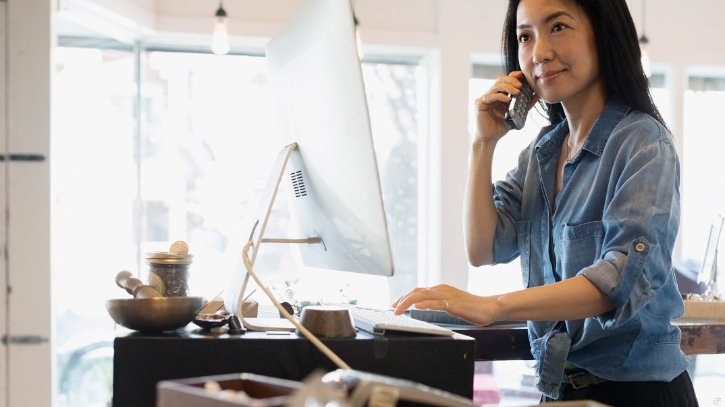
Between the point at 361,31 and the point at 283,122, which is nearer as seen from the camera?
the point at 283,122

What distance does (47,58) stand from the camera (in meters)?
3.45

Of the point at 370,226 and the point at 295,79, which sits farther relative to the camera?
the point at 295,79

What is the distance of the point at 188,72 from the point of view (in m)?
4.65

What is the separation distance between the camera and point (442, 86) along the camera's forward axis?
15.1ft

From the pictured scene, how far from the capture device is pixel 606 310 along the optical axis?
3.78 ft

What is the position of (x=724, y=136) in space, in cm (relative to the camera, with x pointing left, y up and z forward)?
(-250, 46, 526)

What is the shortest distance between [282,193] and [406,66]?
112 centimetres

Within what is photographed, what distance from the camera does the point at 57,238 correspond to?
3595 millimetres

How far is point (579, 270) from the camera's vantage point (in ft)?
4.29

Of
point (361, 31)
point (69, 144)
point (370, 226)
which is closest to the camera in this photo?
point (370, 226)

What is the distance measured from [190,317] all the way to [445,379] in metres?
0.38

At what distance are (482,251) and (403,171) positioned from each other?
3.34m

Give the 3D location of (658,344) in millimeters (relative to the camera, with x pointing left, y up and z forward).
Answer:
(-496, -237, 1274)

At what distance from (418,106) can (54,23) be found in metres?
2.23

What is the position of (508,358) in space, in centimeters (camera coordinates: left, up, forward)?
(-34, -36, 175)

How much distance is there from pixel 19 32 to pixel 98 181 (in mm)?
877

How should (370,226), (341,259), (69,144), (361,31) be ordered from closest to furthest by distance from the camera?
(370,226)
(341,259)
(69,144)
(361,31)

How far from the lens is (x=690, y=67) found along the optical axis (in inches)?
199

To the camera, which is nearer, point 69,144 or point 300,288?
point 69,144

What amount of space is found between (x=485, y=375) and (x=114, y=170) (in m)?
2.34

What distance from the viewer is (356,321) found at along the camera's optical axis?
1.20 meters

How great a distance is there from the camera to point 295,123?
51.1 inches
